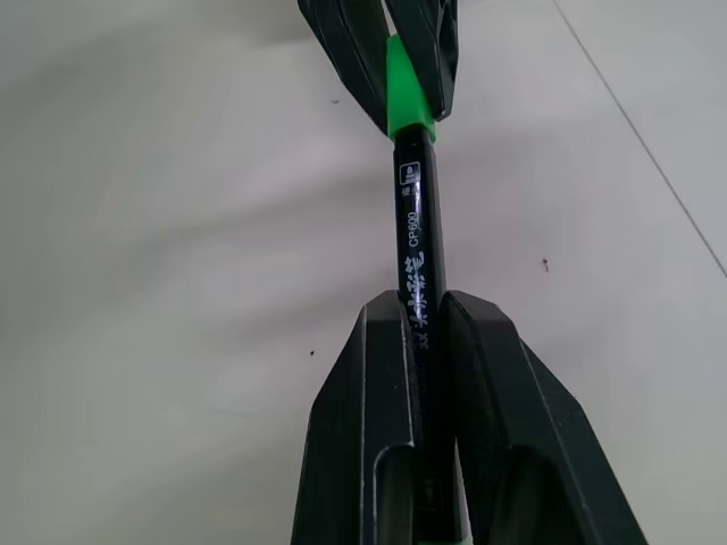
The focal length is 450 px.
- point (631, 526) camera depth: 0.052 metres
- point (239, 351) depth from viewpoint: 0.179 metres
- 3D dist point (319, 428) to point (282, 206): 0.153 metres
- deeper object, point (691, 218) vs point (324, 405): Point (691, 218)
